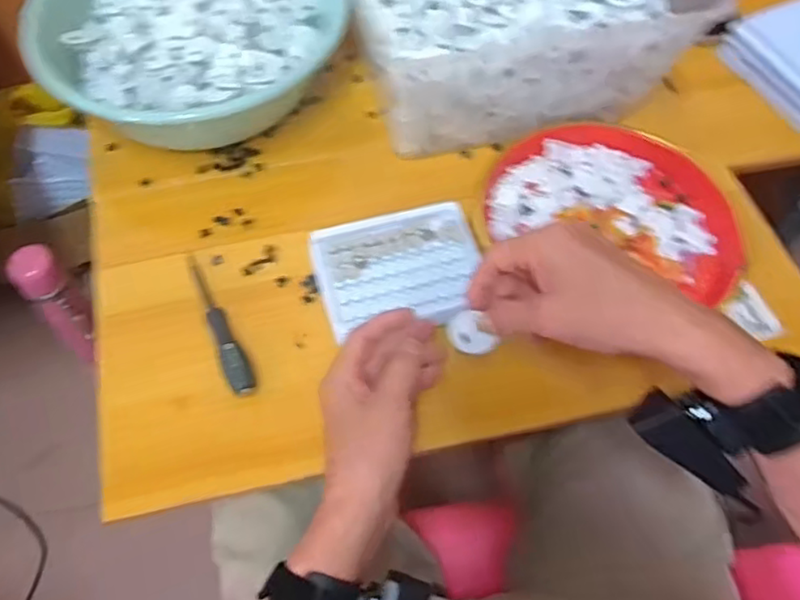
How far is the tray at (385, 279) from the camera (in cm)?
53.3
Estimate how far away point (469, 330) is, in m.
0.44
